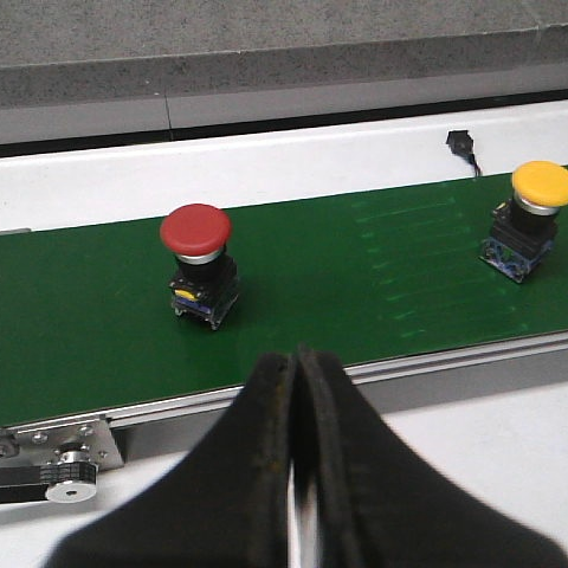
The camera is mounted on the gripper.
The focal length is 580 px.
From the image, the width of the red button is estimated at 4cm.
